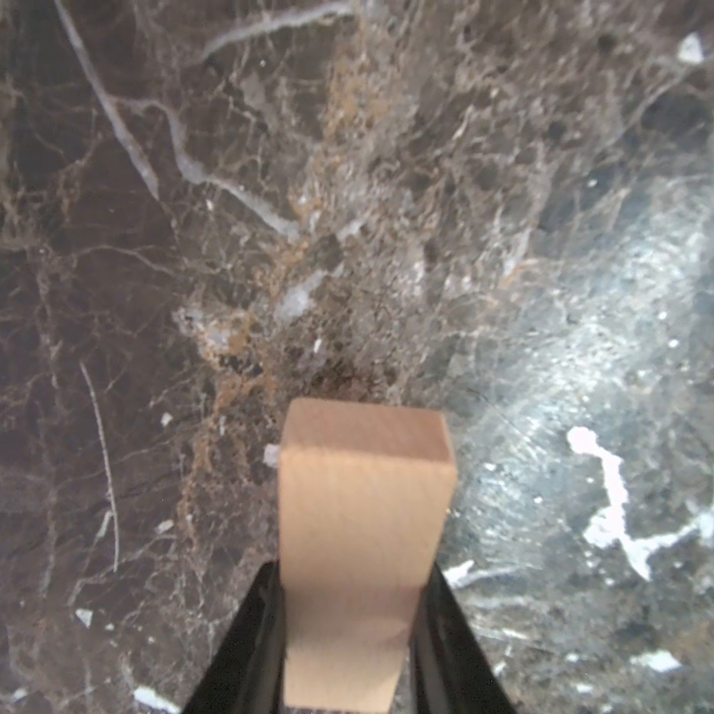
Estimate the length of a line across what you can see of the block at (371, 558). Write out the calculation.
Physical size ≈ 3.0 cm
Edges: (279, 550), (432, 564)
Size in pixels = √((432 − 279)² + (564 − 550)²) = 154 px
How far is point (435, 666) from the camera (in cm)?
6.8
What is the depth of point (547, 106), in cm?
7.9
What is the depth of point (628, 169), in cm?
8.0
